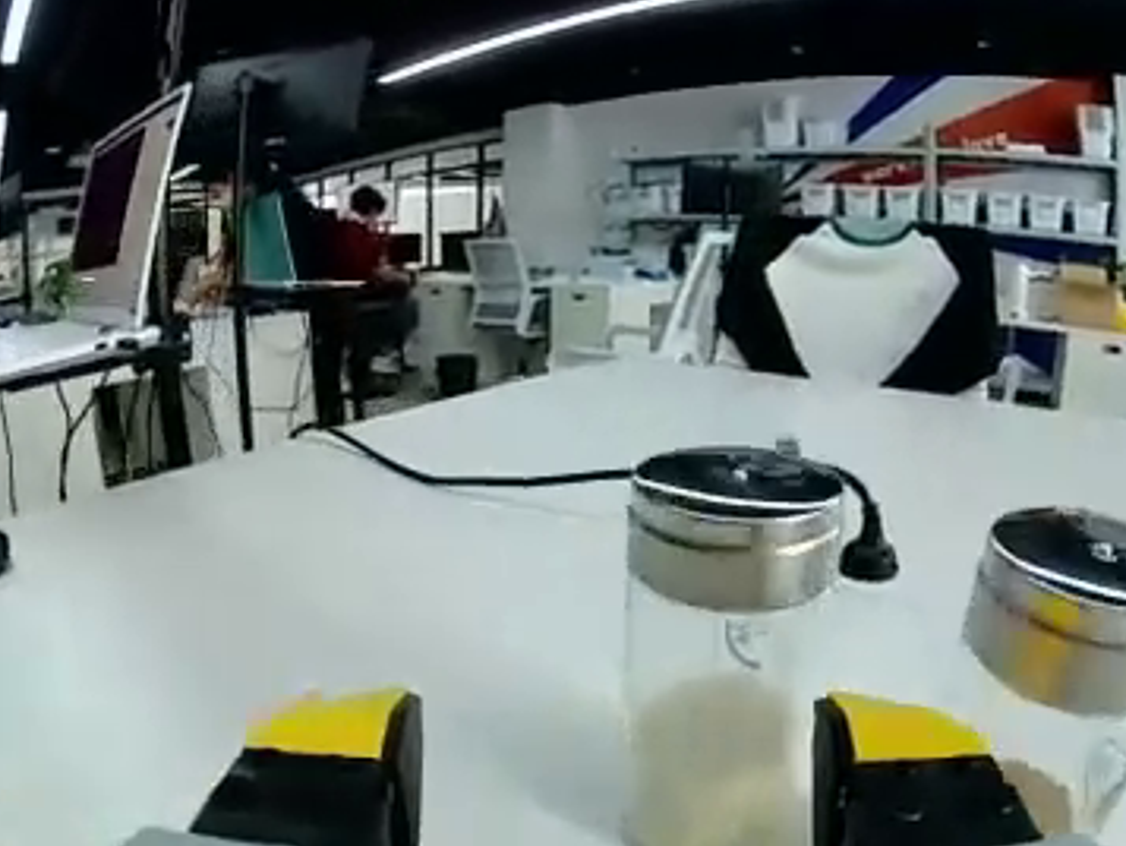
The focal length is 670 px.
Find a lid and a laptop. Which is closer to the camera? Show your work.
Lid: pixel (733, 522), depth ≈ 14.3 cm
Laptop: pixel (124, 190), depth ≈ 55.5 cm
Comparison: 14.3 < 55.5
Answer: lid
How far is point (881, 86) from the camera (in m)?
4.587
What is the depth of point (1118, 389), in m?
1.970
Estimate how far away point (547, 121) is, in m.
5.564
